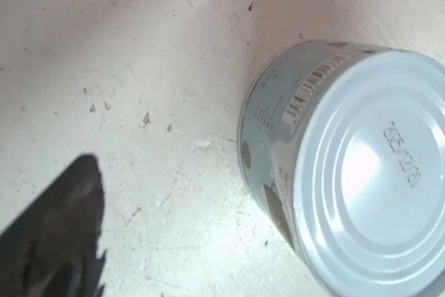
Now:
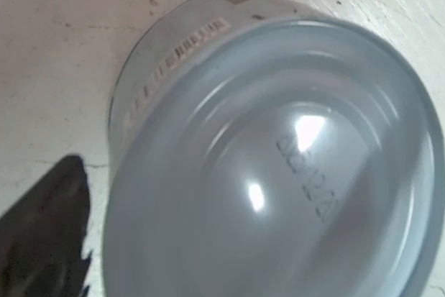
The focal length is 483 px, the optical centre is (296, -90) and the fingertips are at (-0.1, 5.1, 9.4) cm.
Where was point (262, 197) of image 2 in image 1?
[377, 163]
